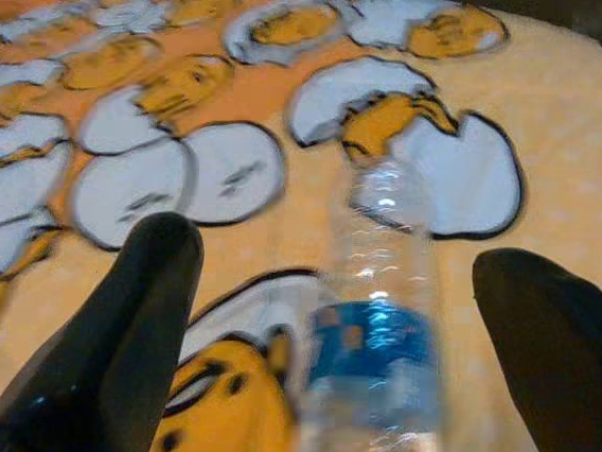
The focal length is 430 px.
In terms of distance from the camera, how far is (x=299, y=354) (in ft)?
0.746

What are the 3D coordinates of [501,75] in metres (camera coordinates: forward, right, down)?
(0.371, 0.175, -0.131)

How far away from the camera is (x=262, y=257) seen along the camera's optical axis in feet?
0.923

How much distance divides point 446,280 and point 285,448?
4.87 inches

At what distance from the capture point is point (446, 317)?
0.230 meters

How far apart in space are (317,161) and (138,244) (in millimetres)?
262

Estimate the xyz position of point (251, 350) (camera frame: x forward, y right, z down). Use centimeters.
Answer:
(23.4, -2.7, 6.8)

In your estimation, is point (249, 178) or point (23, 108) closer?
point (249, 178)

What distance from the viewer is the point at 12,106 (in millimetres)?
544

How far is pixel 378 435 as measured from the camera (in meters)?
0.173

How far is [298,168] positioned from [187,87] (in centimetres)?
22.0

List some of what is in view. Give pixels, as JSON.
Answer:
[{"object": "clear plastic water bottle", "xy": [382, 317]}]

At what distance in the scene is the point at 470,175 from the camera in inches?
11.65

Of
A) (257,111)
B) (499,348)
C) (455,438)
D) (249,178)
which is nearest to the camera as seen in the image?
(499,348)

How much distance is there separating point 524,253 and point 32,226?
1.257ft

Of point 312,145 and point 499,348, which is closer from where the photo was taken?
point 499,348

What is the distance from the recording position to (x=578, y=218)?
257 millimetres

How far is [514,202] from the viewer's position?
0.898 feet
